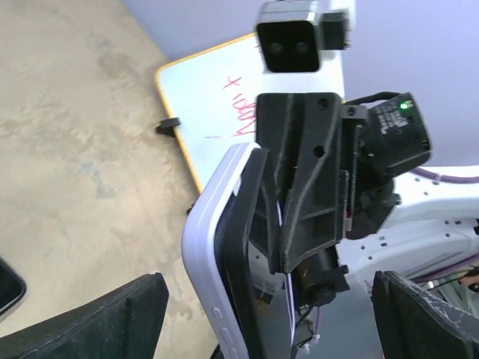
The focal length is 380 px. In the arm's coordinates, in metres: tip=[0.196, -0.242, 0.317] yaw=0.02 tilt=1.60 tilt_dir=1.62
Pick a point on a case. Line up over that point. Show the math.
Case: pixel (206, 265)
Where the gripper would land: (257, 287)
Error right in the picture ≈ -0.026 m
Error up in the picture ≈ -0.003 m
Picture right, in the arm's axes = (cos(yaw), sin(yaw)) = (cos(0.02), sin(0.02)) = (1.000, 0.020)
Picture up, in the arm's axes = (-sin(yaw), cos(yaw)) = (-0.020, 1.000)
Move = error right × picture right + error up × picture up = -0.026 × (1.000, 0.020) + (-0.003) × (-0.020, 1.000) = (-0.026, -0.004) m
Goal = tip + move = (0.196, -0.242) + (-0.026, -0.004) = (0.170, -0.246) m
Length of the move = √((-0.026)² + (-0.004)²) = 0.026 m
Lined up already (within 0.02 m)? 0.026 ≥ 0.02, so no
